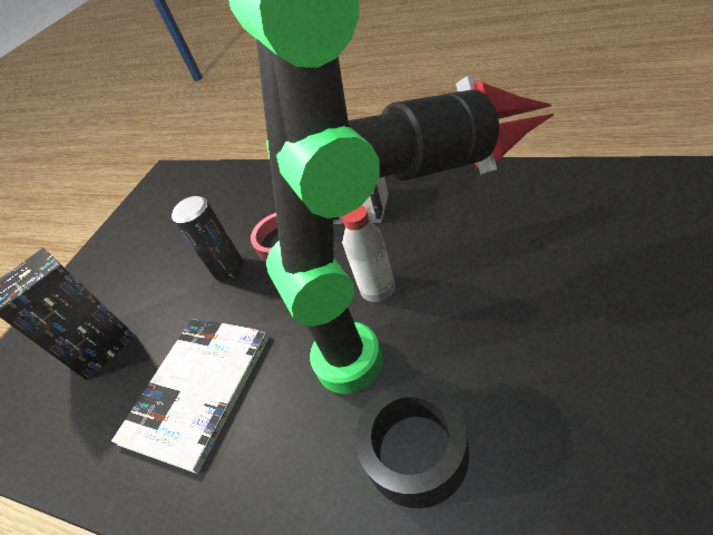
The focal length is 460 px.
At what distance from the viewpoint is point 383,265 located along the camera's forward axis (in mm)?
583

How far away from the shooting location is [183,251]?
794 millimetres

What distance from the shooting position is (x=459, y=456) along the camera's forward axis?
42.2cm

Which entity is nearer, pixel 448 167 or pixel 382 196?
pixel 448 167

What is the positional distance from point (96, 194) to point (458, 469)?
2.305 m

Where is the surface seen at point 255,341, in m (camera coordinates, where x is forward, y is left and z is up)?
(0.610, 0.133, -0.098)

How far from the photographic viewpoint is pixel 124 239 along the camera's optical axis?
859 mm

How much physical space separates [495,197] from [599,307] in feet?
0.768

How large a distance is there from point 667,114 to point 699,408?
1.585 m

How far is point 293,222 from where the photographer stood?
1.242 ft

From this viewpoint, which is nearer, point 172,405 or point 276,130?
point 276,130

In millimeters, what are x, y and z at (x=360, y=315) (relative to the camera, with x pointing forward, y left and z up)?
(615, -5, -65)

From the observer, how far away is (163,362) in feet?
2.044

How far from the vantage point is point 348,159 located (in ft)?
1.056

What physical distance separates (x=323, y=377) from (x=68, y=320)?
34.9 centimetres

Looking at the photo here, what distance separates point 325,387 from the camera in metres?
0.550

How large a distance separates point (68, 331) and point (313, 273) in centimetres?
40.1

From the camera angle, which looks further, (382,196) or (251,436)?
(382,196)

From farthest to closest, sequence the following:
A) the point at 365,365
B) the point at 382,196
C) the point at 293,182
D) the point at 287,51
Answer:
the point at 382,196, the point at 365,365, the point at 293,182, the point at 287,51

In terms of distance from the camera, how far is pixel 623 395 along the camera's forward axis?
47.1 centimetres

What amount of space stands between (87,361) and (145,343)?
76 millimetres

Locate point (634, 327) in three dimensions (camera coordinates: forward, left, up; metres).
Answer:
(0.516, -0.311, -0.067)

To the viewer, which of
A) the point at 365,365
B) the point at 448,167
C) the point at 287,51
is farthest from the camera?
the point at 365,365
